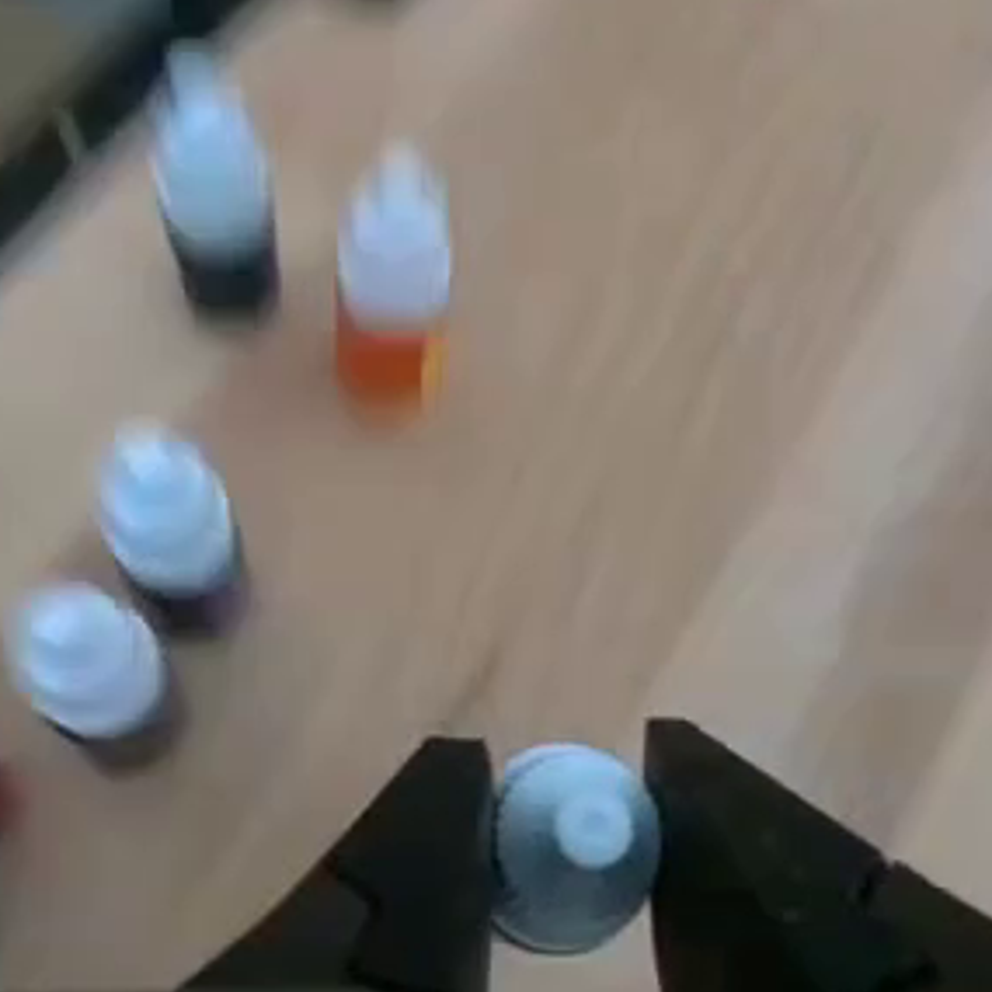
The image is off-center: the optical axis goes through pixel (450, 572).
Q1. In the camera's frame, with x right, y down, z forward, what is the (x, y, z) position of the small white-capped bottle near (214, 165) in cm?
A1. (-3.6, -6.1, 17.0)

